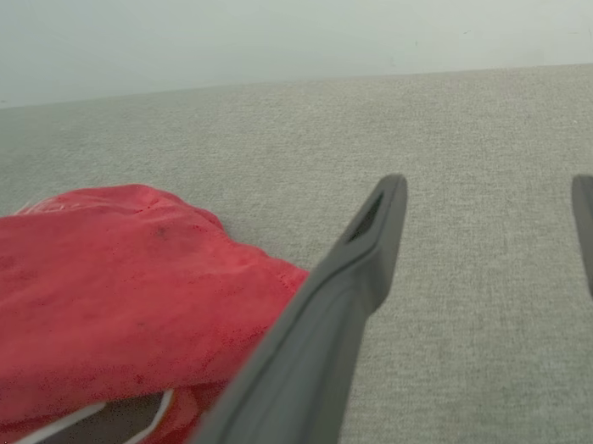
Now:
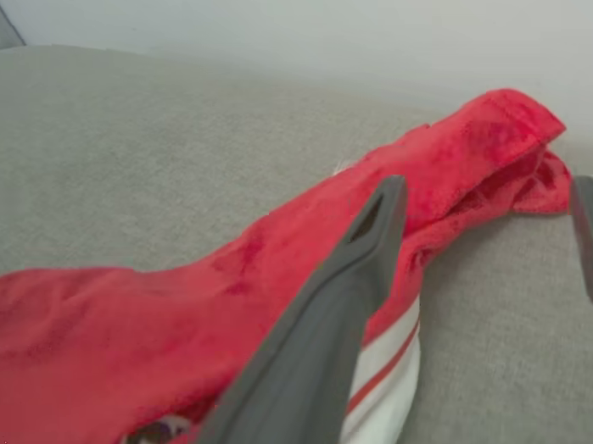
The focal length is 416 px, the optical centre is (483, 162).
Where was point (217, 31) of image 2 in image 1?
[92, 77]
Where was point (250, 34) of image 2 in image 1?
[125, 71]
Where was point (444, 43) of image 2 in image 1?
[301, 34]
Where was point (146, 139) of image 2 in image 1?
[52, 142]
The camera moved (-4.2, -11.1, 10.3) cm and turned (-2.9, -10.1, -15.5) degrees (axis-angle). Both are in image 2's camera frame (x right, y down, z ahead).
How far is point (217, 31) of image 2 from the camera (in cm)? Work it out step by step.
Same point in image 1: (92, 77)
Lens distortion: too large to triangulate
Depth by eye ≈ 56.1 cm
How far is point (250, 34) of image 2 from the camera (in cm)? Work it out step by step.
Same point in image 1: (125, 71)
Lens distortion: too large to triangulate
Depth by eye ≈ 54.5 cm
